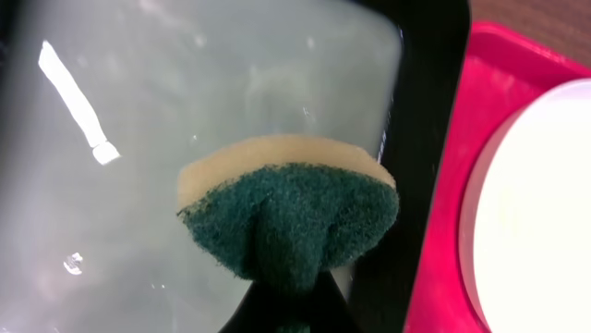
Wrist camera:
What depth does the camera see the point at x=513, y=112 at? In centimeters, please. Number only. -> 19.2
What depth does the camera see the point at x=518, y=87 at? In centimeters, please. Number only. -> 19.3
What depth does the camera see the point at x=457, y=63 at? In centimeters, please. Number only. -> 13.2
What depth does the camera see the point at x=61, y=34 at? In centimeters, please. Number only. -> 12.3
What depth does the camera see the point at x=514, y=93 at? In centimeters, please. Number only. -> 19.2
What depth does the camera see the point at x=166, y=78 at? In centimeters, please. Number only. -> 13.5
